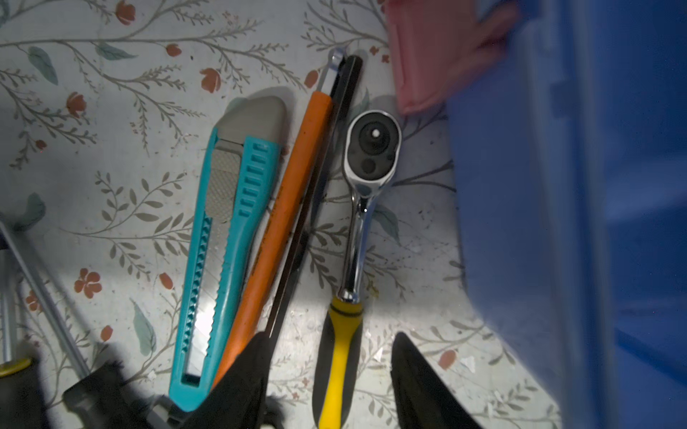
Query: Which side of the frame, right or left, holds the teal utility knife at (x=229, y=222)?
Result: left
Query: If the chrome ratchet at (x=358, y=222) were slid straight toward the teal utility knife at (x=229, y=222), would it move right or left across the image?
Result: left
